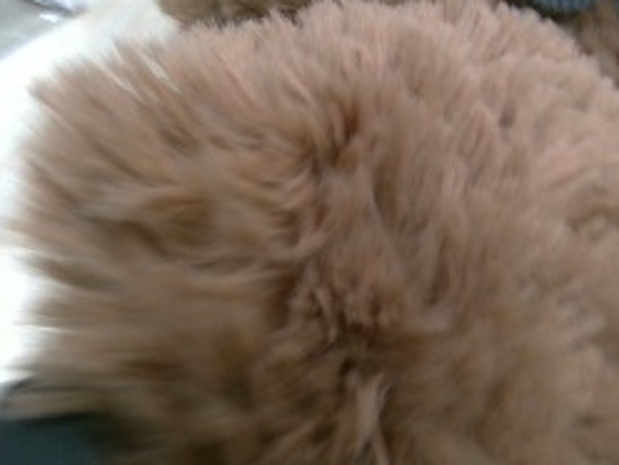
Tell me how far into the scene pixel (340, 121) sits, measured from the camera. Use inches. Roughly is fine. Roughly 3in.
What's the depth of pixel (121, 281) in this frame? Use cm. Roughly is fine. Close to 7cm.
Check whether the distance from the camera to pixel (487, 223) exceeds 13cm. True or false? False.
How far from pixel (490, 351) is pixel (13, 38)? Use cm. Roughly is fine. Close to 28cm.
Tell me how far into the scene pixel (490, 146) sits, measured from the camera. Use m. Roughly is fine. It's roughly 0.07m from the lens.
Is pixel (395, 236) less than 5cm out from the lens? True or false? False.
